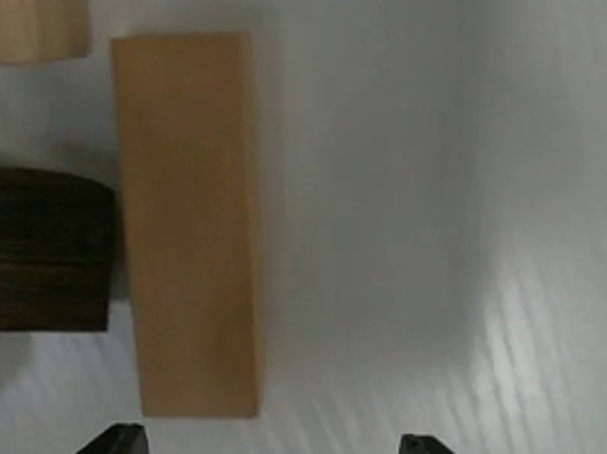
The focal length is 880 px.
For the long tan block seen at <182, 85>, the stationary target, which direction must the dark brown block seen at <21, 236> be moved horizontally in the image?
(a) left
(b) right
b
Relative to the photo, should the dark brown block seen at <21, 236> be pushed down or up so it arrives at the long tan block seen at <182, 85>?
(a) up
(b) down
a
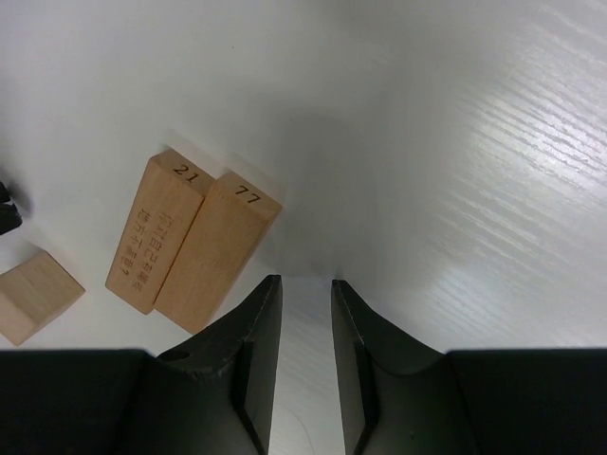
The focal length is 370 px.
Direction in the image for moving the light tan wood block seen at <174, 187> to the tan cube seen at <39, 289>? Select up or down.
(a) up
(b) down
b
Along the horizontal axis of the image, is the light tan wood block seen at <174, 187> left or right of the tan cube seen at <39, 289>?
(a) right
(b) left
a
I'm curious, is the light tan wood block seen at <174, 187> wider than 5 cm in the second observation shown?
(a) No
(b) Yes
a
